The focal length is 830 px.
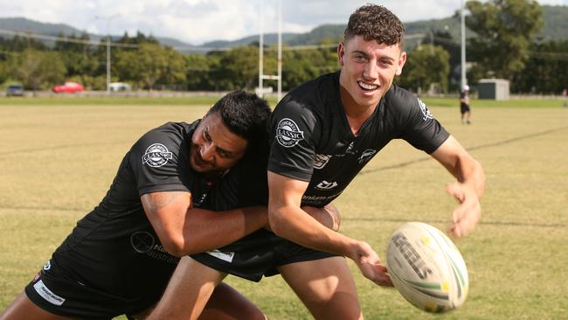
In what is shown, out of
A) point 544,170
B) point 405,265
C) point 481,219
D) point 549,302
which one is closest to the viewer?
point 405,265

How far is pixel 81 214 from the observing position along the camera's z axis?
10766 mm

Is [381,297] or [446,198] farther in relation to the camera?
[446,198]

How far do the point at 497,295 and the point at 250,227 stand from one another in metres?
3.05

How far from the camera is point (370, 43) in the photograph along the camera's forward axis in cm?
423

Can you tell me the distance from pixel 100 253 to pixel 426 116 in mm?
2060

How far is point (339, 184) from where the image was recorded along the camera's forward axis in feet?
16.1

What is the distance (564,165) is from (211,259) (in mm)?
14014

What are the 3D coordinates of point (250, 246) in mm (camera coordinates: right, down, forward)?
(-198, 510, 4883)

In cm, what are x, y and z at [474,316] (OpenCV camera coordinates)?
(145, 119, 630)

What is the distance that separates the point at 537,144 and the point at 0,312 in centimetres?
1930

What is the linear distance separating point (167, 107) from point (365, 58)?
5220cm

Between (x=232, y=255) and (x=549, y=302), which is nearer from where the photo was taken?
(x=232, y=255)

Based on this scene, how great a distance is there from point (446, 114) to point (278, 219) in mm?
44142

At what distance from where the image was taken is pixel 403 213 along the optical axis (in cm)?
1085

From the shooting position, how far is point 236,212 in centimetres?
468

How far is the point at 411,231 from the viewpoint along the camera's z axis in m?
4.32

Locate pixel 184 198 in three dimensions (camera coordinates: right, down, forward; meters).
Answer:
(-0.54, 0.21, 4.49)

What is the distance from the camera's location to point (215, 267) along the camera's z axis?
4.74m

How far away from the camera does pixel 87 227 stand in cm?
495

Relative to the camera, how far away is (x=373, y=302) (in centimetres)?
671

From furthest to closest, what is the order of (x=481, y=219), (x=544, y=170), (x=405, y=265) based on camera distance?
(x=544, y=170) > (x=481, y=219) > (x=405, y=265)
